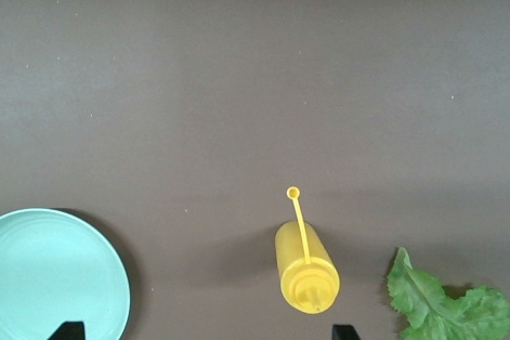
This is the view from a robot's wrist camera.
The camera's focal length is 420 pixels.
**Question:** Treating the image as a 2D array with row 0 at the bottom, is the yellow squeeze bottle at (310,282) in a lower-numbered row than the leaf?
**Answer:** no

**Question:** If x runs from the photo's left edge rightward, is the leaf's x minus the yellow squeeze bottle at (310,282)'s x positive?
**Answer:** yes

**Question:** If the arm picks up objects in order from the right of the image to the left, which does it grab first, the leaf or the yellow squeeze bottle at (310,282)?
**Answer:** the leaf

